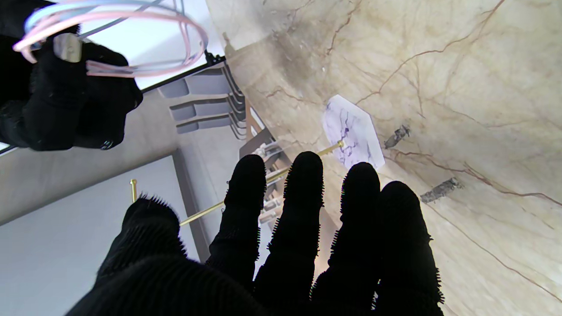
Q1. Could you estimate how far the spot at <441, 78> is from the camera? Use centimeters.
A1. The spot at <441, 78> sits about 15.0 cm away.

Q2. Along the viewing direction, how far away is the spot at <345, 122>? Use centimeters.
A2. The camera is 25.1 cm from the spot at <345, 122>.

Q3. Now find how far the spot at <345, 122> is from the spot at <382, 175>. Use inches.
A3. The distance is about 2.7 in.

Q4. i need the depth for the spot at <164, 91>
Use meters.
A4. Roughly 0.933 m from the viewpoint.

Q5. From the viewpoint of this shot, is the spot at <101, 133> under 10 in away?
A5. yes

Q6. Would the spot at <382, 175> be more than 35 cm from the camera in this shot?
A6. no

